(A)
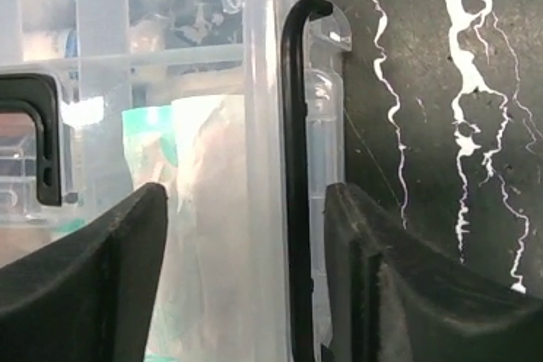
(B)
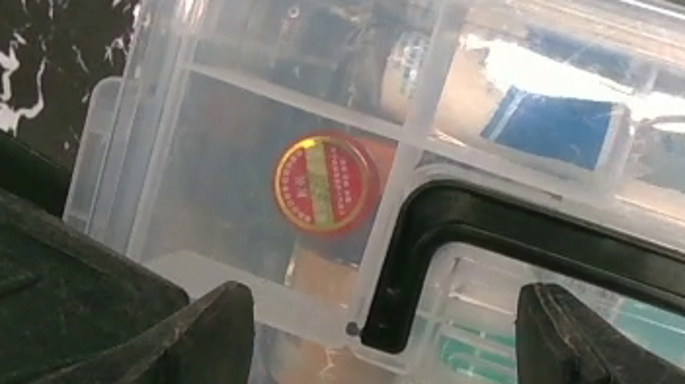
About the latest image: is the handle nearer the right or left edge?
right

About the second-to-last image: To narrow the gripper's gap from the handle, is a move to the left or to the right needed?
left

